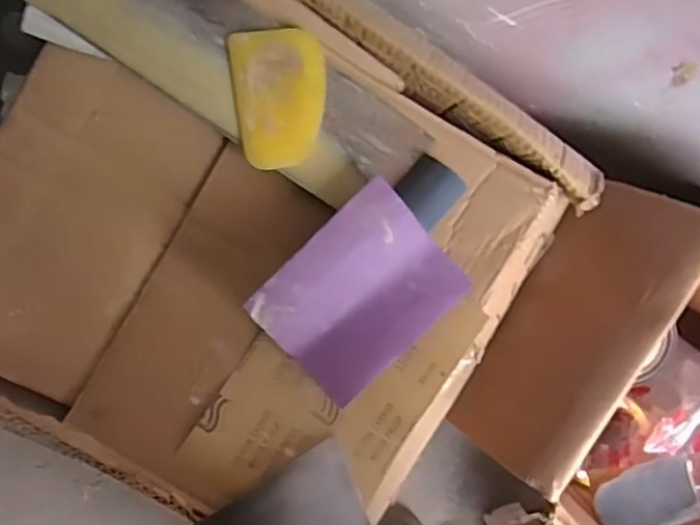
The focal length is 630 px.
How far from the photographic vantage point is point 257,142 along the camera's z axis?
46.2cm

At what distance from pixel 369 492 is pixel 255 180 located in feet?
0.837

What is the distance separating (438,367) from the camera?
49.0 centimetres

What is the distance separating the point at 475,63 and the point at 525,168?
5.49 inches

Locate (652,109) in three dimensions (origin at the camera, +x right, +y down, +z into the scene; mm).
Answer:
(233, -118, 502)

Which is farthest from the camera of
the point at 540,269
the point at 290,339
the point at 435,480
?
the point at 435,480

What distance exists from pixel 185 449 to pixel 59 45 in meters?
0.310

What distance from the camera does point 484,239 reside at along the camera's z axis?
1.620 ft

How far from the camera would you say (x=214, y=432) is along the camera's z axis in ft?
1.583

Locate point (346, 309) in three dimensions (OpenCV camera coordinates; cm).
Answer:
(-0.3, 3.5, 47.1)

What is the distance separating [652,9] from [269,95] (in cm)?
25.4

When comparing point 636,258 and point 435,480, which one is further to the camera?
point 435,480

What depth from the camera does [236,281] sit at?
0.497 m

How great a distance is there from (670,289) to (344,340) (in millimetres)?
240

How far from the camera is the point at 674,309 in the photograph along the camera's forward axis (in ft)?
1.538

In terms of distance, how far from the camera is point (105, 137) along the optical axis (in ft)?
1.524

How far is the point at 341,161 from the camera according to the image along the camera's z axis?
479 mm

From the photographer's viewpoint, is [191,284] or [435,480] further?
[435,480]

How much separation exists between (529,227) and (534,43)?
0.147 metres

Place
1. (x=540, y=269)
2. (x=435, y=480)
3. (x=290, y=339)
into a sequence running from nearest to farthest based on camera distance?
(x=290, y=339) → (x=540, y=269) → (x=435, y=480)

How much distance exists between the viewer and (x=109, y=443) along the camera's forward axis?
0.466m

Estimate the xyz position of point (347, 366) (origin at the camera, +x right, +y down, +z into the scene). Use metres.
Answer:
(-0.002, 0.078, 0.472)

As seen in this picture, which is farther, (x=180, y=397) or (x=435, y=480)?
(x=435, y=480)
